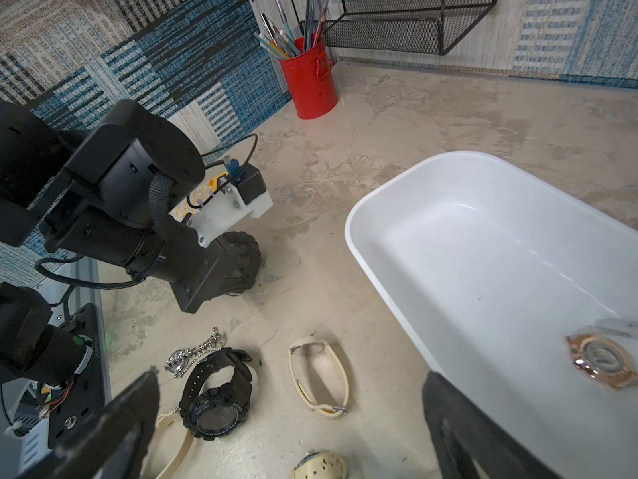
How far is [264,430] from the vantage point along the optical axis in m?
0.258

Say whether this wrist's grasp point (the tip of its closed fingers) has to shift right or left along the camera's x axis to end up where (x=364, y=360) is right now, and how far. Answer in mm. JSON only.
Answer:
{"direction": "right", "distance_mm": 53}

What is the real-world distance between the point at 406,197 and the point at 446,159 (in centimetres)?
5.5

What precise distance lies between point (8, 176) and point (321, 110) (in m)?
0.506

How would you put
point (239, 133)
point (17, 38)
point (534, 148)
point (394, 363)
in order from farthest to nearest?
point (239, 133), point (17, 38), point (534, 148), point (394, 363)

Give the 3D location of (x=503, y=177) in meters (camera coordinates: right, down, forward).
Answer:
(0.175, -0.055, 0.278)

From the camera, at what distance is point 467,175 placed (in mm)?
305

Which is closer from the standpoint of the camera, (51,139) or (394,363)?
(51,139)

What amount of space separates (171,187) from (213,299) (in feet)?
0.747

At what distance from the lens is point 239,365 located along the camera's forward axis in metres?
0.270

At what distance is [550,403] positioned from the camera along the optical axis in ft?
0.720

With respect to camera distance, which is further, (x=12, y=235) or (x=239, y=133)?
(x=239, y=133)

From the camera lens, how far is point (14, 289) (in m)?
0.288

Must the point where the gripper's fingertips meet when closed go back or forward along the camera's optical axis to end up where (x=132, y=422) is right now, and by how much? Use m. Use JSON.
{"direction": "back", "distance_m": 0.021}

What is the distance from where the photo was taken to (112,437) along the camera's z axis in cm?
6.5

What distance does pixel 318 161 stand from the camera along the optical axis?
481 millimetres

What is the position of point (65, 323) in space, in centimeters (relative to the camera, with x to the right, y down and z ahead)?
(-43.2, 13.4, 41.4)

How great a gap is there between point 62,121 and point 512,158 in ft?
2.459

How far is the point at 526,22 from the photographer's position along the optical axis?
43.0 cm

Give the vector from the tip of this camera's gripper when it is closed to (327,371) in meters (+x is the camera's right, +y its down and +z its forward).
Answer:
(0.016, 0.074, 0.180)

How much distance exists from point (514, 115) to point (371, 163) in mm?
199

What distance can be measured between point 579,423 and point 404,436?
11.8cm

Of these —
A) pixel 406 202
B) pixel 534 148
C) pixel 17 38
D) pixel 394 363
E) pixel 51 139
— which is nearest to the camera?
pixel 51 139

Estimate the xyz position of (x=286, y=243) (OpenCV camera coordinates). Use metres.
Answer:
(-0.050, 0.005, 0.391)

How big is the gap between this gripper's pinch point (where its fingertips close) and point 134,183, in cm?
16.3

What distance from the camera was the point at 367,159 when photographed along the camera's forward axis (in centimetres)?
44.4

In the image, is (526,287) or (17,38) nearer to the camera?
(526,287)
